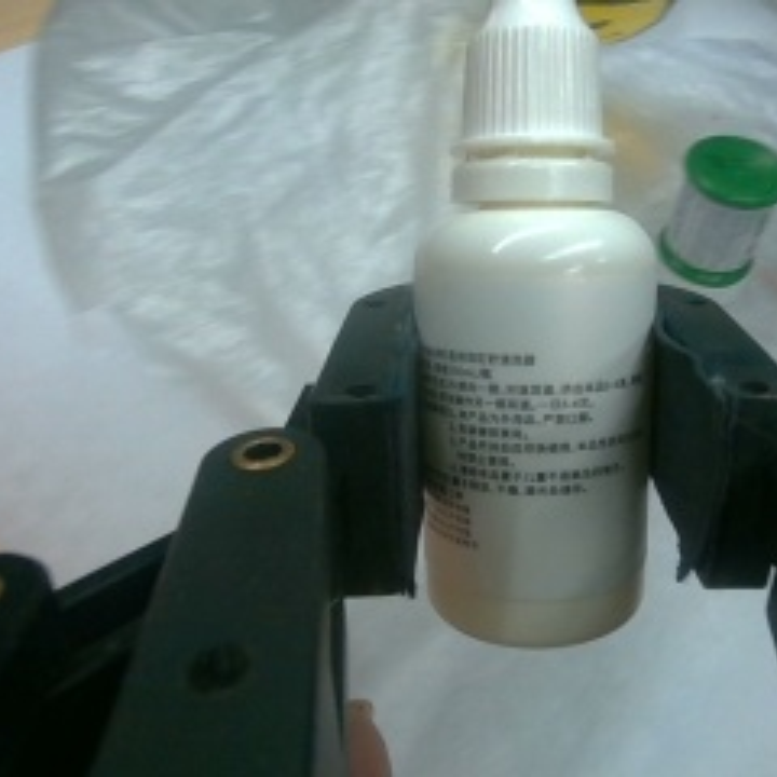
Could you tell me how long the small green-lidded jar at (736, 186) is in the real world?
Options: 5.4 cm | 3.4 cm
Answer: 5.4 cm
Planning a pinch grasp: is the small green-lidded jar at (736, 186) narrower than the 7 cm finger gap?
Options: Yes | No
Answer: Yes
Depth-wise, the white bottle at (535, 263) or the small green-lidded jar at (736, 186): which comes first?
Options: the small green-lidded jar | the white bottle
Answer: the white bottle
